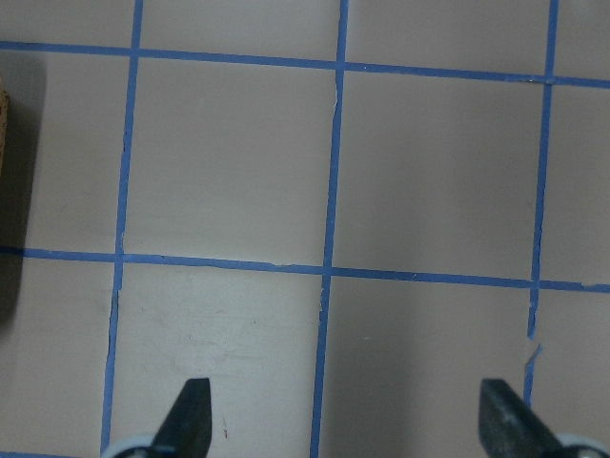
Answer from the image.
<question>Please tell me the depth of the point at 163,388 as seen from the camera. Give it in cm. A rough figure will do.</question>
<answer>51</answer>
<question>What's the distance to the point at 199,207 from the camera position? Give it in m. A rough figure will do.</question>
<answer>0.51</answer>
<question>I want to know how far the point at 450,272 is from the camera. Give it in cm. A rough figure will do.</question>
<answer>51</answer>
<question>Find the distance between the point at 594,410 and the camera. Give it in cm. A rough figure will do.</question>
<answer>51</answer>
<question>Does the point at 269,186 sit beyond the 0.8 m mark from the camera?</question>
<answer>No</answer>
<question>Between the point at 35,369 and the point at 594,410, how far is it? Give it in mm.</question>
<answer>648</answer>
